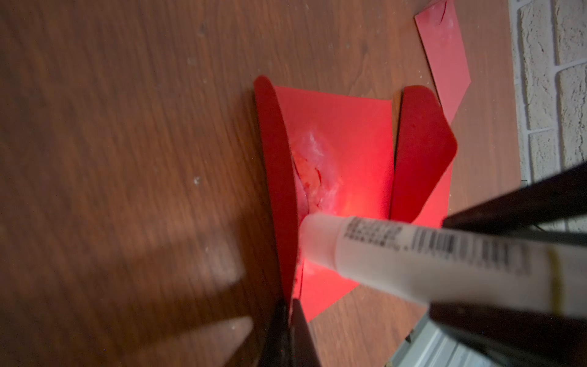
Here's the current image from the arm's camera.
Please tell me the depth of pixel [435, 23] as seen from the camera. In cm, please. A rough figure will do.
Pixel [435, 23] sits about 20 centimeters away.

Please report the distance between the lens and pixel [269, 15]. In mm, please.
The depth is 97 millimeters.

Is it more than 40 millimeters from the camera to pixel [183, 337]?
Yes.

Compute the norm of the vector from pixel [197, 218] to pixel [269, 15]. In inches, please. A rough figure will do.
4 inches

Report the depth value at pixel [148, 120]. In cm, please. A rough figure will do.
Somewhere near 7 centimeters.

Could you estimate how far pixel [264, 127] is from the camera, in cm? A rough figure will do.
It's about 8 centimeters away.

